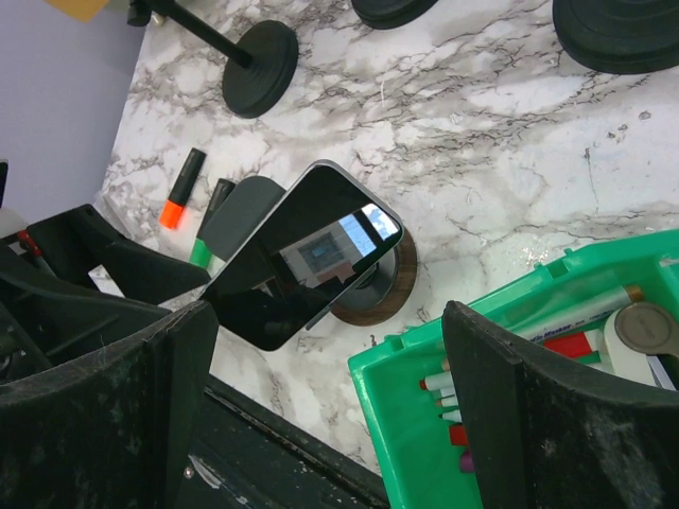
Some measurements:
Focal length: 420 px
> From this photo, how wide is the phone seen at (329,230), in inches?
2.8 in
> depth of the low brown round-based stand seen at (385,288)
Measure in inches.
12.5 in
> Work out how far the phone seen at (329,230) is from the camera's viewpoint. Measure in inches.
10.0 in
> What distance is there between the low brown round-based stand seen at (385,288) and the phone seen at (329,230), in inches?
3.3 in
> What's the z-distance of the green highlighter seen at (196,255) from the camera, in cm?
46.7 cm
